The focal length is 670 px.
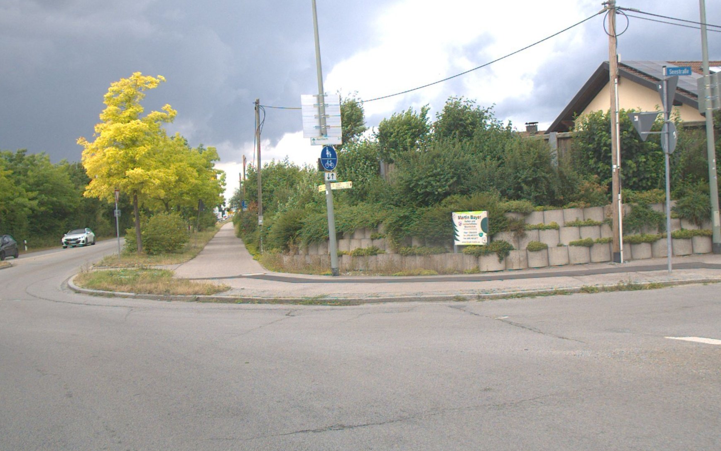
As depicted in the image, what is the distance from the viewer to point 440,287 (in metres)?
12.5

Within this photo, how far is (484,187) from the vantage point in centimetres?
1585

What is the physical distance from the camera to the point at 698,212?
49.6ft

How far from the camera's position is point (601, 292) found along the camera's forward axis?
36.2 feet

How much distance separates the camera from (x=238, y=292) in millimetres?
13680

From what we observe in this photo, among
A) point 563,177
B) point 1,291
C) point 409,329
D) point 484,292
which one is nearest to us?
point 409,329

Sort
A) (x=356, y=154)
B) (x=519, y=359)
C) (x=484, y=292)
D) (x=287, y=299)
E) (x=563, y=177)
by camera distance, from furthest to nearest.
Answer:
(x=356, y=154)
(x=563, y=177)
(x=287, y=299)
(x=484, y=292)
(x=519, y=359)

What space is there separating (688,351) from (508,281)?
19.5 ft

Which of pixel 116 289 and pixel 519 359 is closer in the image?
pixel 519 359

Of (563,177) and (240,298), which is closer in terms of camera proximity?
(240,298)

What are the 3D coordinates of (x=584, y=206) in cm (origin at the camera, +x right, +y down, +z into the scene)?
(510, -41, 1521)

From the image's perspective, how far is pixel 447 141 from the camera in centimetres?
1706

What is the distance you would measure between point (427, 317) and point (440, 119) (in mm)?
9888

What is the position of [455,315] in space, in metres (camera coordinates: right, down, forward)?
(1.38, 1.25, 9.75)

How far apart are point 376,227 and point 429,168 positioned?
7.93ft

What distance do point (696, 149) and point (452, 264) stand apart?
6.55 meters

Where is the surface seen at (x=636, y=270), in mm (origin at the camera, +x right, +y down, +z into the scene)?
(5315, 821, 12908)

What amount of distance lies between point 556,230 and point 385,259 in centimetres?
442

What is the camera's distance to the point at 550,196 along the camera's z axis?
15.5 m

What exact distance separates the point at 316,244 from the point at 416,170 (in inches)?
185

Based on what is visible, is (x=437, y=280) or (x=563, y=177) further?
(x=563, y=177)

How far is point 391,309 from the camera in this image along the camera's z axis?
1099 cm

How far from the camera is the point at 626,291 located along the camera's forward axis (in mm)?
11053
